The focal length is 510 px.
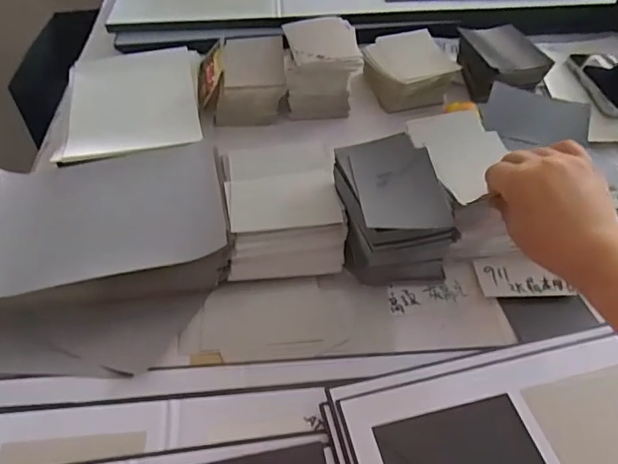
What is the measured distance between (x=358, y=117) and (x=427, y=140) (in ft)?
0.572

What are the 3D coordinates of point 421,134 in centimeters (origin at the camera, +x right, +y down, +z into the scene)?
(12.0, -10.4, 55.2)

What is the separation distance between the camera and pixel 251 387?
1.401 feet

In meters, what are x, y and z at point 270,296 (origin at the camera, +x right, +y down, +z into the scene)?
(-0.037, 0.062, 0.491)

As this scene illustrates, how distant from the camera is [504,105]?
0.599 m

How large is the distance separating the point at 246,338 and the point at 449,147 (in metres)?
0.283

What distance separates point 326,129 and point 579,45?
0.519m

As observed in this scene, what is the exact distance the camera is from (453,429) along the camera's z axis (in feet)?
1.226

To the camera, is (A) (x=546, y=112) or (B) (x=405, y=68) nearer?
(A) (x=546, y=112)

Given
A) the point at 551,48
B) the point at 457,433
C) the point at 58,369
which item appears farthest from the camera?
the point at 551,48

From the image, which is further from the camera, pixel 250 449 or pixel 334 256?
pixel 334 256

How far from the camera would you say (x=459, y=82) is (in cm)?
76.1

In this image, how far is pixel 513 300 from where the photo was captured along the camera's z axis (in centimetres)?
49.6

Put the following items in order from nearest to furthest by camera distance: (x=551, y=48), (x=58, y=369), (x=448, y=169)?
(x=58, y=369) → (x=448, y=169) → (x=551, y=48)

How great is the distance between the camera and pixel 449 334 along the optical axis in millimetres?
469

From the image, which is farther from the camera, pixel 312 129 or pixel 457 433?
pixel 312 129

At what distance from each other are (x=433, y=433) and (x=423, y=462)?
0.88 inches

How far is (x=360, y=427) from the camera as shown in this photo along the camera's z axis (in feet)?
1.238

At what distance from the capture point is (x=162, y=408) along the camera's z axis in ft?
1.341

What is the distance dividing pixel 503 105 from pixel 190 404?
46.9cm

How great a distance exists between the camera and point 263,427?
39.8 centimetres

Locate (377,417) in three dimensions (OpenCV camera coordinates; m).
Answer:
(0.051, 0.138, 0.381)

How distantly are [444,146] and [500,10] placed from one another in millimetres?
472
